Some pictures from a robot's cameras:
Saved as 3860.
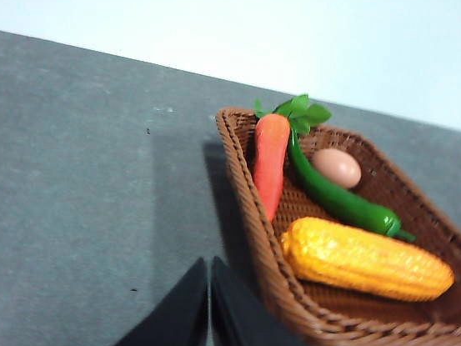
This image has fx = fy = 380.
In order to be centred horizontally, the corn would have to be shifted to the left.
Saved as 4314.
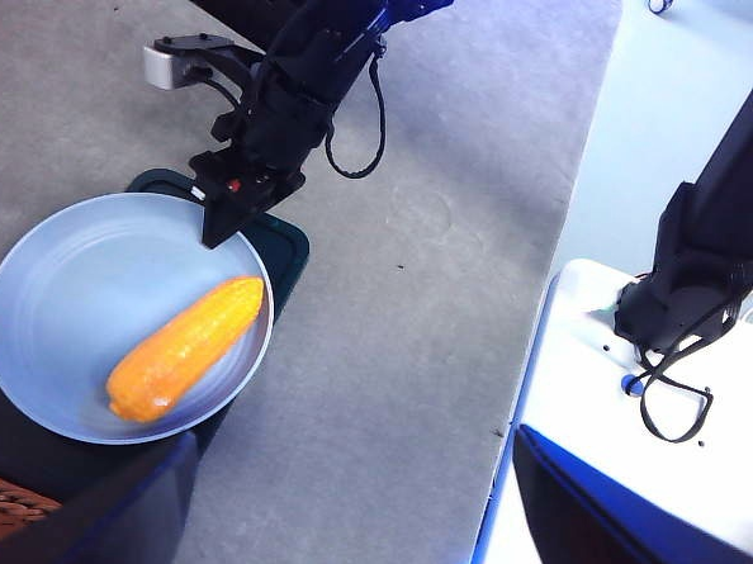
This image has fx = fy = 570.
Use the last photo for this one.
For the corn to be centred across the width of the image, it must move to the right.
